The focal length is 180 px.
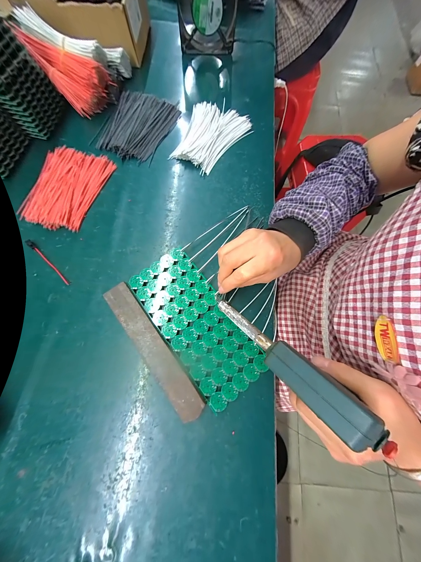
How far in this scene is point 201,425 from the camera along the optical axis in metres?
0.23

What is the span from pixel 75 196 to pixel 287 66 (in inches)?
38.80

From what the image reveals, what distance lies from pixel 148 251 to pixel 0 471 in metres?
0.32

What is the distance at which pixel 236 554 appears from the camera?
0.20 meters

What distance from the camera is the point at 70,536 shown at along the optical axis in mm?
197

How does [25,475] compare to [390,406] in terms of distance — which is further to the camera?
[25,475]

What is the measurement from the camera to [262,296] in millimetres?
273

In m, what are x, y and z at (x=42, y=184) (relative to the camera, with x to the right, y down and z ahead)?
(-0.291, -0.167, 0.309)

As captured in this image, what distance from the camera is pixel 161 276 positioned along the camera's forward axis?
271mm

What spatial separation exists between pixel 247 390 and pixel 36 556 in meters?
0.28

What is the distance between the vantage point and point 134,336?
0.24 metres

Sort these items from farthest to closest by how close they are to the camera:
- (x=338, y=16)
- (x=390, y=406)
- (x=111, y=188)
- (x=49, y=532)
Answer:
(x=338, y=16), (x=111, y=188), (x=49, y=532), (x=390, y=406)

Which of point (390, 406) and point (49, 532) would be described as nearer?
point (390, 406)

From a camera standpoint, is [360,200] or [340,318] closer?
[340,318]

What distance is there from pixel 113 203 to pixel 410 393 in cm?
44.3

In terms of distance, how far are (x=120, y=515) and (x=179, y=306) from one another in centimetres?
24.1

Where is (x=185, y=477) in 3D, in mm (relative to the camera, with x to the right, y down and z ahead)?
(-30, 234, 214)

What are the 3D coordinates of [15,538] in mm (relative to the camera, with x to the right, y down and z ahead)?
(-212, 280, 194)

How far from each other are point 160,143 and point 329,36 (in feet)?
3.03

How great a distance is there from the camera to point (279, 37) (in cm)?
66.8

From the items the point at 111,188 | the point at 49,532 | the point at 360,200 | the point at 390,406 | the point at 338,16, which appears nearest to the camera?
the point at 390,406

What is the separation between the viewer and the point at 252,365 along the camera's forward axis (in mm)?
240

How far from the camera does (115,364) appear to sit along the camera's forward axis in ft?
0.79
